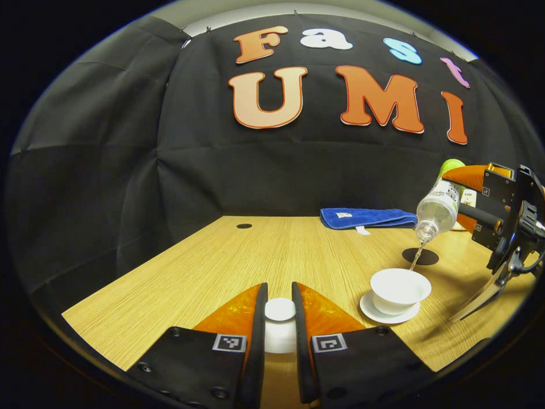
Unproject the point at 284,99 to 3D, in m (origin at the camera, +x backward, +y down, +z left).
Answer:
(-0.547, -0.421, -0.040)

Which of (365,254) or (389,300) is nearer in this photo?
(389,300)

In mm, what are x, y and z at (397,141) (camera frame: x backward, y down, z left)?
(-515, -262, -450)

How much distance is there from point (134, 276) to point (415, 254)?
2.036 ft

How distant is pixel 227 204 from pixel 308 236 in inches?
14.30

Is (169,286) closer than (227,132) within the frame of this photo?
Yes

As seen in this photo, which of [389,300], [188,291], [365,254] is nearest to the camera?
[389,300]

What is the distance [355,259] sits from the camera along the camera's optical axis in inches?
14.01

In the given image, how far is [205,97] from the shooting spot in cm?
57.6

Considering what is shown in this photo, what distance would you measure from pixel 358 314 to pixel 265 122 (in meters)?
0.654

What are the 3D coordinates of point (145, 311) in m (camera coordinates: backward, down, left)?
(-0.176, 0.176, 0.190)

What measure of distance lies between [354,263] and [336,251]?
74 mm

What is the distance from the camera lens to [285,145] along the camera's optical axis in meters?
0.602

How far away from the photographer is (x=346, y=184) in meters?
0.617

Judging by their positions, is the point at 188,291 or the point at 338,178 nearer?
the point at 188,291

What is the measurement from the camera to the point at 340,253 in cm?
39.8

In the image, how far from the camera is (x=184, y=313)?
0.192m

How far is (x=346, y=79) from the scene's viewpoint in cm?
46.9

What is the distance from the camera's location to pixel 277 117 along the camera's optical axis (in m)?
0.575

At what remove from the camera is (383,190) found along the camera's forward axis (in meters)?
0.593

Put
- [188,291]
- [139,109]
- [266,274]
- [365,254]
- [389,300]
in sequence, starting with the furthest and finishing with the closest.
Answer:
[139,109]
[365,254]
[266,274]
[188,291]
[389,300]

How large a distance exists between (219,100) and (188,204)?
48.6 centimetres
